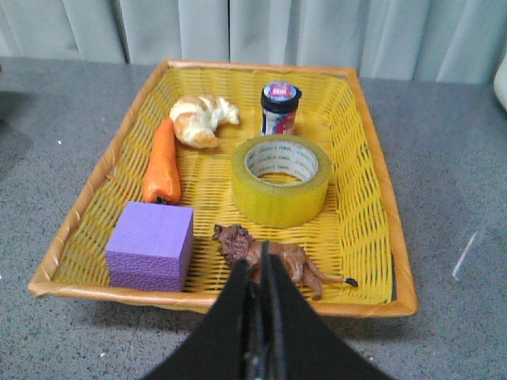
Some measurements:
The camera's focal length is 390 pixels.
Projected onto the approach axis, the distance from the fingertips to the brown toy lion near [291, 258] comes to 20.6 centimeters.
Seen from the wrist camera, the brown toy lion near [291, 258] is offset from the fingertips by 3.2 centimeters to the right.
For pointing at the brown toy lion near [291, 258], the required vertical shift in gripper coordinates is down.
